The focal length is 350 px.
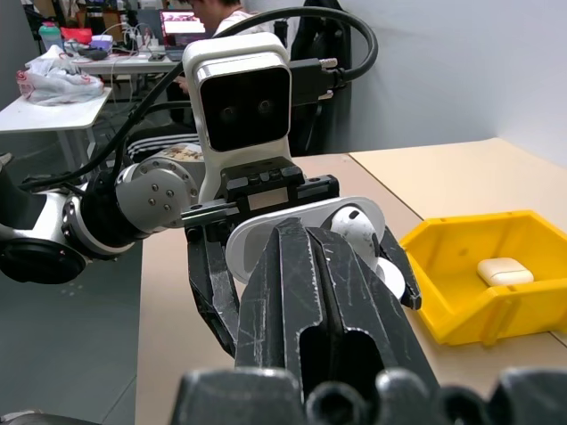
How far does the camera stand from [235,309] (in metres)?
0.13

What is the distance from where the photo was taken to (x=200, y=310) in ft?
0.45

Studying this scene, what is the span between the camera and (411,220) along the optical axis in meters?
0.52

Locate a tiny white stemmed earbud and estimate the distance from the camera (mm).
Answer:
(353, 224), 128 mm

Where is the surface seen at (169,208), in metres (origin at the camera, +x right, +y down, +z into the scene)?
(-0.081, -0.003, 0.250)

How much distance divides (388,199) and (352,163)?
0.14 meters

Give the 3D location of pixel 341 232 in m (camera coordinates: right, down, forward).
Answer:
(0.021, 0.007, 0.127)

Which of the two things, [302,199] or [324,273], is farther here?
[302,199]

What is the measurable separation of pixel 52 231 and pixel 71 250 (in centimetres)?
2.2

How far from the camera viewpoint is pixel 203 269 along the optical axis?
14.3cm

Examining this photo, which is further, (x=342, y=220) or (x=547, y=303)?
(x=547, y=303)

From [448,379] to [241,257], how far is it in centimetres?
26.3

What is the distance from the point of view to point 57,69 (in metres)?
1.33

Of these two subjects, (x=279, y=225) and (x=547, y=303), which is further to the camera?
(x=547, y=303)

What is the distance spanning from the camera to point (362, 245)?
0.13 meters

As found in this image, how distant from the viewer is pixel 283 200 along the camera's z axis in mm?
163

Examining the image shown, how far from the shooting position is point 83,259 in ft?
0.95

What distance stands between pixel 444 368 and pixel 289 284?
29.8 centimetres
